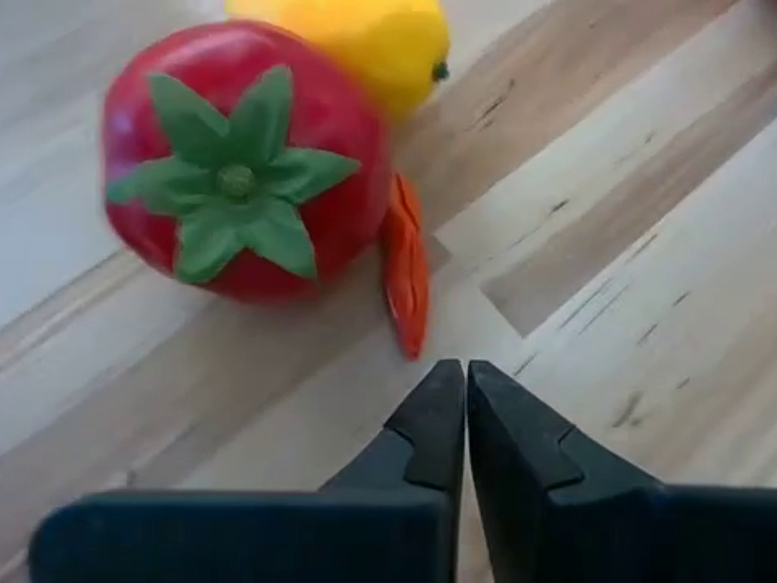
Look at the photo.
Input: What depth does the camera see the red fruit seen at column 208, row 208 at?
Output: I'd estimate 103 millimetres.
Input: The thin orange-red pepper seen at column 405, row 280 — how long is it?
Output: I make the thin orange-red pepper seen at column 405, row 280 about 55 millimetres.
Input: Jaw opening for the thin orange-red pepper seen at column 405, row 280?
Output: 13 millimetres or so.
